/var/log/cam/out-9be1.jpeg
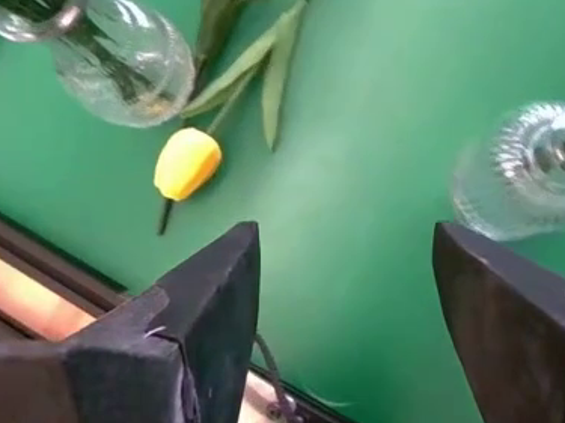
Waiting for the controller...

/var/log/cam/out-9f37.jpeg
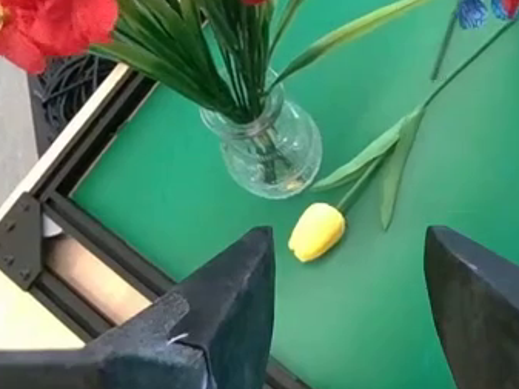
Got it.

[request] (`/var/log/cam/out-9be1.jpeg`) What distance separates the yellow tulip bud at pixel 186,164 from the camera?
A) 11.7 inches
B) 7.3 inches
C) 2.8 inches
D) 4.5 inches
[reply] A
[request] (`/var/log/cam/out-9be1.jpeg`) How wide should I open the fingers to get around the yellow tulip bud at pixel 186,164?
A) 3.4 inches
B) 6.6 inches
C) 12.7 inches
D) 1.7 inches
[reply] D
